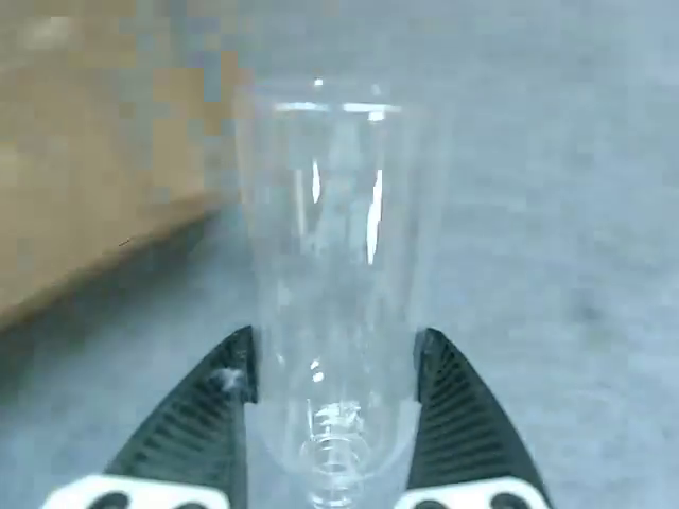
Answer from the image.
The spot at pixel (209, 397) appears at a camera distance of 86 mm.
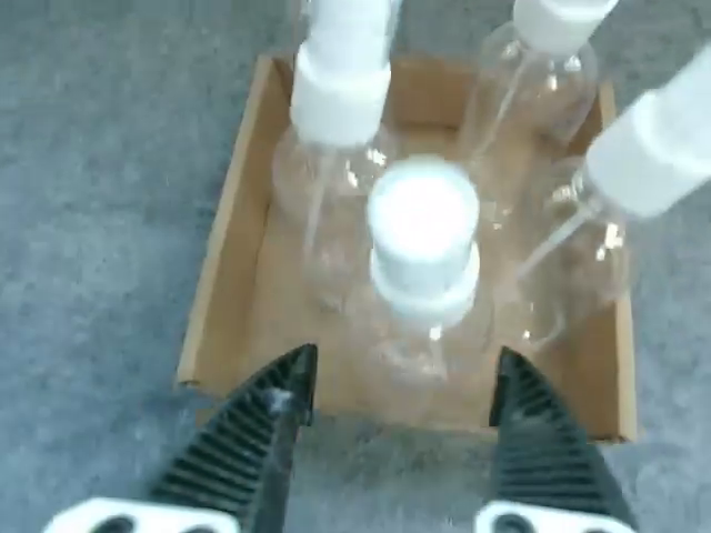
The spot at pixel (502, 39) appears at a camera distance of 155 mm.
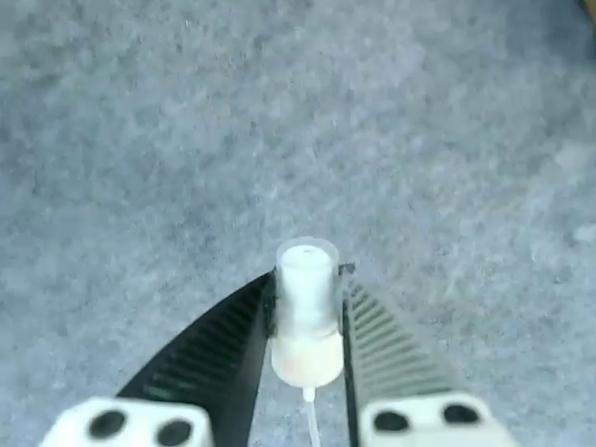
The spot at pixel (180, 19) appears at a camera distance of 146 mm.
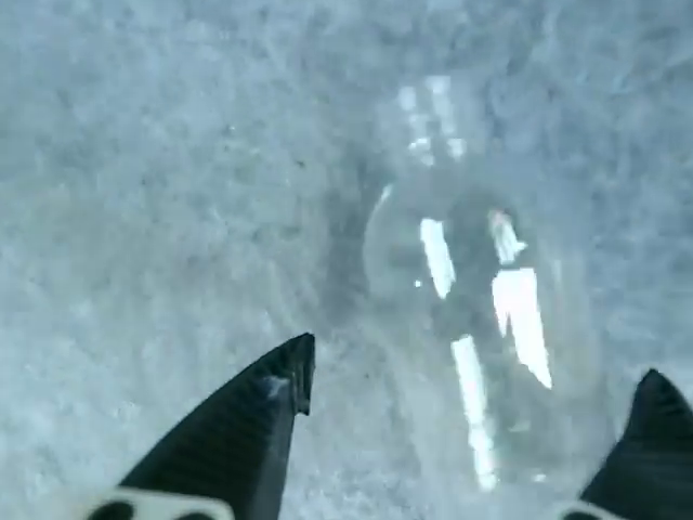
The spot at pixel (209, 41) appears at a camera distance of 112 mm.
